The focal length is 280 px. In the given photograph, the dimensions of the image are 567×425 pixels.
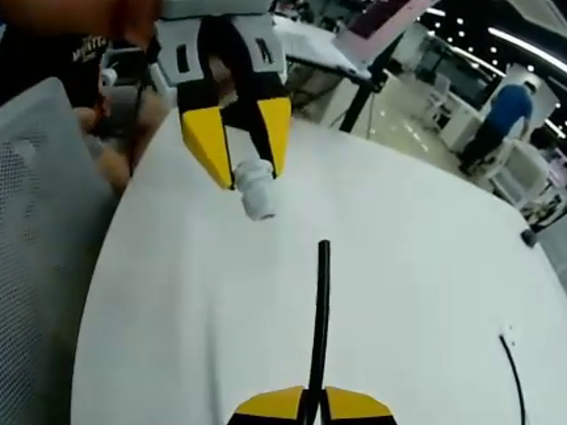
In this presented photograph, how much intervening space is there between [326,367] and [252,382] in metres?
0.07

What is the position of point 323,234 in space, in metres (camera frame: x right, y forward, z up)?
(0.051, 0.352, -0.027)

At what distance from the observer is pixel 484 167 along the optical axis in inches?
107.68

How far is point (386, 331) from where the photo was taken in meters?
0.27

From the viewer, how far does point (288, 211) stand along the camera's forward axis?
36.4 cm

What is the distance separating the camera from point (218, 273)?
26.8cm

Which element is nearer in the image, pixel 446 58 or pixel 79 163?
pixel 79 163

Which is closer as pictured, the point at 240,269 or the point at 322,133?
the point at 240,269

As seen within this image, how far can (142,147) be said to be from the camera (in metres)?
0.96

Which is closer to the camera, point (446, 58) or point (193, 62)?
point (193, 62)

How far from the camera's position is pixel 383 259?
1.165ft

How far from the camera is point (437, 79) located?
3.28 meters

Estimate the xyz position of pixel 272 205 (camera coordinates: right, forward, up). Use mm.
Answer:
(-6, 146, 4)

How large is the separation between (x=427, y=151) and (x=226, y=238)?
3.25 m

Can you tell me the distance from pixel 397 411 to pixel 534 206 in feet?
9.44

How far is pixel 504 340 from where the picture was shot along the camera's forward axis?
1.024 feet

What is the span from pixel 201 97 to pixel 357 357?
260mm

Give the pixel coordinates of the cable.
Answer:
[320, 310]
